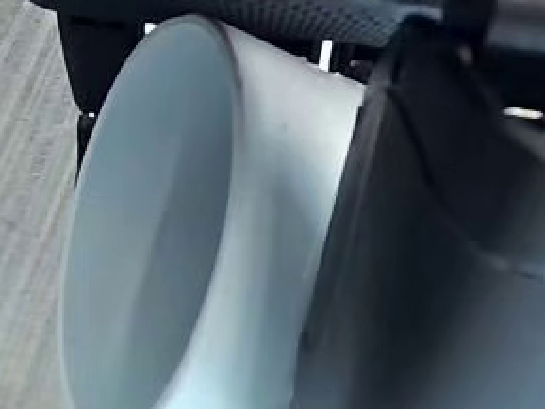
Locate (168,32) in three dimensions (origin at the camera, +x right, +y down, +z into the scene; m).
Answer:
(-0.022, -0.036, 0.118)

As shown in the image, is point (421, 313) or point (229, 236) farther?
point (229, 236)

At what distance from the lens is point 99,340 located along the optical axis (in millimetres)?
146

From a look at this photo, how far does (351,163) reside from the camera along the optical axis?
7.6 centimetres

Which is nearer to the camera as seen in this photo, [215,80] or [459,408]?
[459,408]

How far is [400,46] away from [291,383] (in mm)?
66

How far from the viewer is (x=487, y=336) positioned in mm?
63

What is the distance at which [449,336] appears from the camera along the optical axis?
0.212ft

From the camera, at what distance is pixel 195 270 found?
0.15 metres

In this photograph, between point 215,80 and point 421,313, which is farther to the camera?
point 215,80

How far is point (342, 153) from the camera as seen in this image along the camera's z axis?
0.341ft

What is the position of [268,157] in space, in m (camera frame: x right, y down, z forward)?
(-0.001, -0.008, 0.098)

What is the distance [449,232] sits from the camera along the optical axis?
0.198ft

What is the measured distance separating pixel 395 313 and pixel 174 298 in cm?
8.9

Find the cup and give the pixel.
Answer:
(180,244)

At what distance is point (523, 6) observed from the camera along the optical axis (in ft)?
0.19

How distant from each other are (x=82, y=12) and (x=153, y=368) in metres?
0.08

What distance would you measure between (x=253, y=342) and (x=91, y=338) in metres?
0.06
